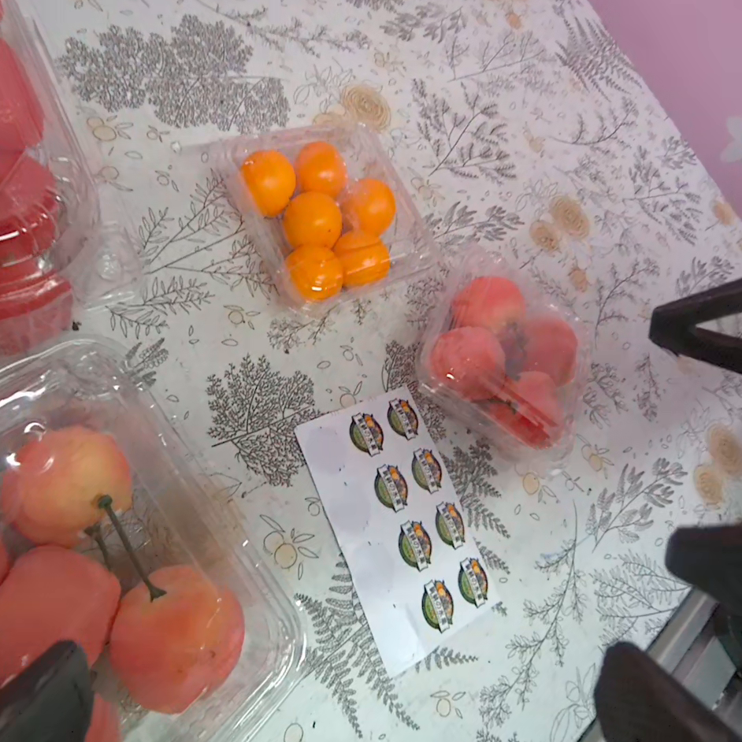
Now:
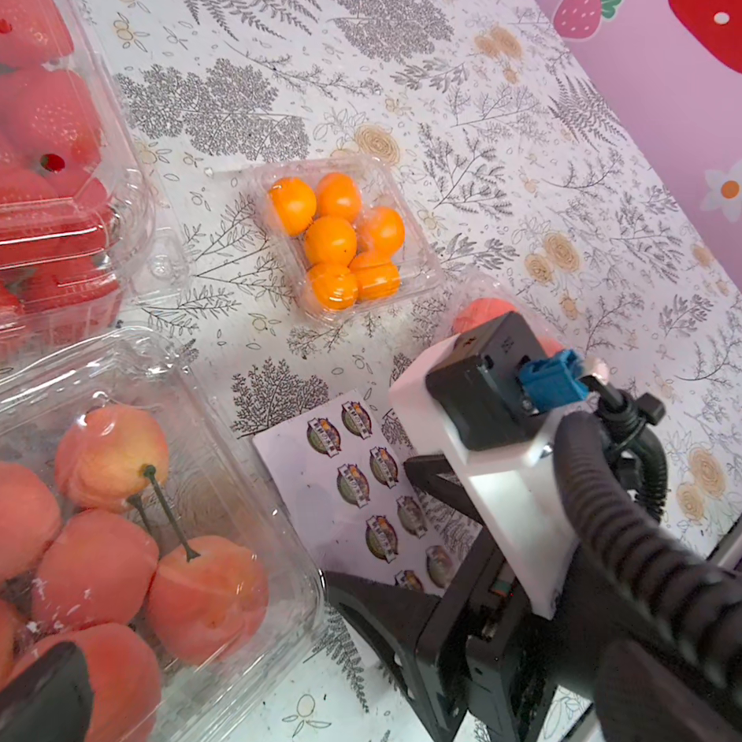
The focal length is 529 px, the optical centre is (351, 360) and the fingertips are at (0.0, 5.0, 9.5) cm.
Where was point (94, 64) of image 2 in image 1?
[26, 29]
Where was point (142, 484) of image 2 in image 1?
[97, 515]
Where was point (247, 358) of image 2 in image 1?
[223, 356]
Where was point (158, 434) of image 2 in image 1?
[116, 456]
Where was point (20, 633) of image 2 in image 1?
out of view
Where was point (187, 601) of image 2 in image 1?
[151, 644]
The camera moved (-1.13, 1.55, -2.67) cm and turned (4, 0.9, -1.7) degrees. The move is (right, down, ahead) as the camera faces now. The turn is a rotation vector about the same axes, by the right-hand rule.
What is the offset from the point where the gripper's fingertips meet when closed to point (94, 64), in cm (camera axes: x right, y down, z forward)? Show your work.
In image 1: (26, 29)
Lens distortion: small
With the camera's turn undone = (26, 29) rotated by (-4, -0.9, 1.7) degrees = (37, 66)
Disparity in x = 37 - 94 = -57 px
Pixels from centre = 37 - 351 = -314 px
Depth = (focal length * move right - pixels from centre * move ahead) / disparity = (529 * (-1.13) - (-314) * (-2.67)) / (-57) = (-597.77 - 838.38) / (-57) = -1436.15 / (-57) = 25.2 cm
Right of the camera ≈ -12.2 cm
Down from the camera ≈ -13.2 cm
Offset = (right, down, depth) - fingertips = (-12.2, -13.2, 25.2) - (0.0, 5.0, 9.5) = (-12.2, -18.2, 15.7) cm
Would the fingertips close on that exact spot? no
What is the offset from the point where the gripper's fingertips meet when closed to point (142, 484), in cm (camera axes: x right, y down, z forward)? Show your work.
In image 1: (97, 515)
Lens distortion: small
With the camera's turn undone = (97, 515) rotated by (-4, -0.9, 1.7) degrees = (75, 549)
Disparity in x = 75 - 142 = -67 px
Pixels from centre = 75 - 351 = -276 px
Depth = (focal length * move right - pixels from centre * move ahead) / disparity = (529 * (-1.13) - (-276) * (-2.67)) / (-67) = (-597.77 - 736.92) / (-67) = -1334.69 / (-67) = 19.9 cm
Right of the camera ≈ -7.9 cm
Down from the camera ≈ 4.3 cm
Offset = (right, down, depth) - fingertips = (-7.9, 4.3, 19.9) - (0.0, 5.0, 9.5) = (-7.9, -0.7, 10.4) cm
Would the fingertips close on that exact spot? no
